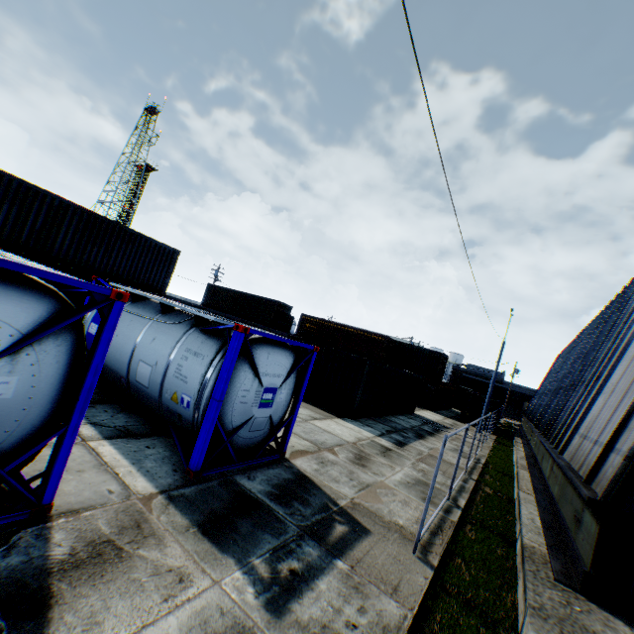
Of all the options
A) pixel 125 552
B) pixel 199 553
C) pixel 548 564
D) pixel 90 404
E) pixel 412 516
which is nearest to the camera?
pixel 125 552

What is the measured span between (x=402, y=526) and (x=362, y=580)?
2328mm

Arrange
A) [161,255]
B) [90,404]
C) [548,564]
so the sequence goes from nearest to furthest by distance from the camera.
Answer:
[548,564]
[90,404]
[161,255]

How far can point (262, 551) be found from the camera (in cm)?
465

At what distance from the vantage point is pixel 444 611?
4754 mm

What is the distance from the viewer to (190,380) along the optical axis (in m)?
6.61

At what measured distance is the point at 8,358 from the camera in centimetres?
350

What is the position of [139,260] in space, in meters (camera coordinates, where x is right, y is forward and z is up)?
(-10.22, 18.22, 3.27)

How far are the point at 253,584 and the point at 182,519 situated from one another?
1485mm

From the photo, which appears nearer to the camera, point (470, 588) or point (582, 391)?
point (470, 588)

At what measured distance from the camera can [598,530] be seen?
5.29 meters

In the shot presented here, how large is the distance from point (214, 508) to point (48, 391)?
3.10m

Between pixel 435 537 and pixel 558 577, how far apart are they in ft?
6.75

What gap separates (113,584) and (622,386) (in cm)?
1107

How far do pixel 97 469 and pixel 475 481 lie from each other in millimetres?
12671

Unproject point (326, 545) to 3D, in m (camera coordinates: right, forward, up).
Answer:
(0.16, 5.25, -3.78)

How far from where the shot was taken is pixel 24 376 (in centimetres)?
366

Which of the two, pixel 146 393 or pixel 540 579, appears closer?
pixel 540 579

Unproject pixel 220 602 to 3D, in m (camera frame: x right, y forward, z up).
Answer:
(-1.10, 3.62, -3.26)

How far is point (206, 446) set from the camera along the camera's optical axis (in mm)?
6098

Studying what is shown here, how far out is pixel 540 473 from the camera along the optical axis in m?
12.9

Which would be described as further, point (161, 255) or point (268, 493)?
point (161, 255)

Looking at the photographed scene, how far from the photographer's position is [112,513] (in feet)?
14.6
